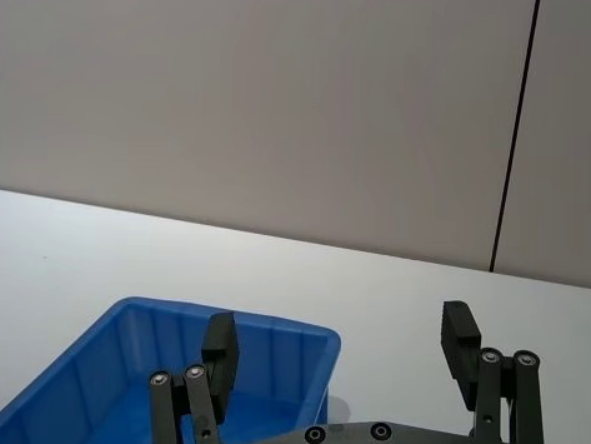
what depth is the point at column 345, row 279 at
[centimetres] Roughly 54.9 cm from the viewpoint.
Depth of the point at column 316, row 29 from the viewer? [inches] Depth: 20.4 in.
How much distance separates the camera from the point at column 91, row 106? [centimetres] 66.6 cm from the camera.
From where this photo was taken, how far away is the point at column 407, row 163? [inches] Close to 21.4 in.
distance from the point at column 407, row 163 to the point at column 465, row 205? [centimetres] approx 8.0 cm
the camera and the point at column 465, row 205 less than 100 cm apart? yes
